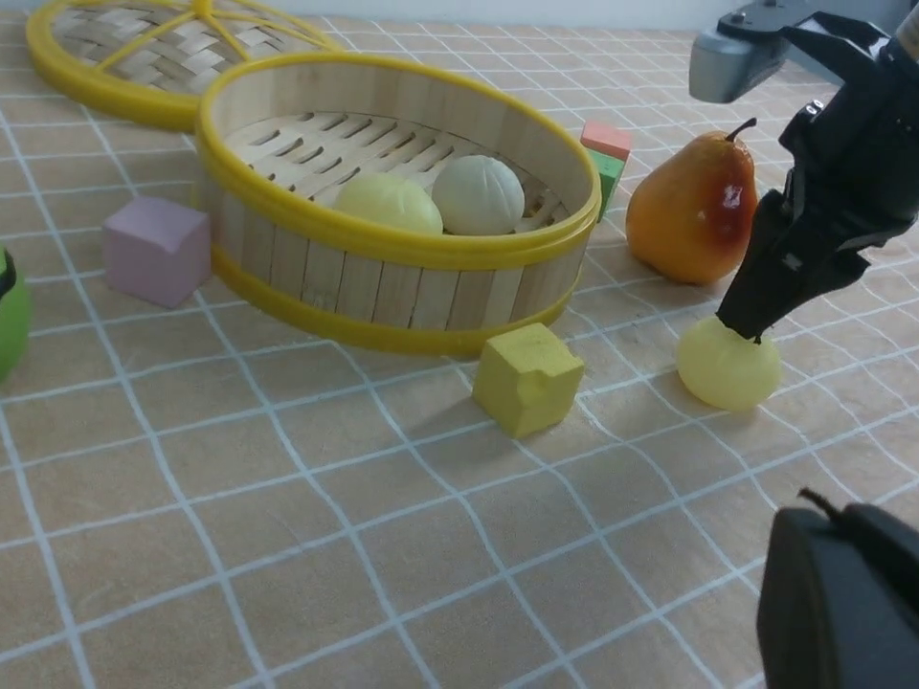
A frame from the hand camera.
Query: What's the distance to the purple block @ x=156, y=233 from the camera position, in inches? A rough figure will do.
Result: approx. 16 in
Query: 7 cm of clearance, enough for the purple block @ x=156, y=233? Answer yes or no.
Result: yes
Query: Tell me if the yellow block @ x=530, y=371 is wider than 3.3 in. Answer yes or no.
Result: no
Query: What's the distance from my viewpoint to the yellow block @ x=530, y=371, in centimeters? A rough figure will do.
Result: approx. 39 cm
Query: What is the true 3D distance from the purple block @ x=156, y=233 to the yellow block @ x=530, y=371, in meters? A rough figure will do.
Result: approx. 0.18 m
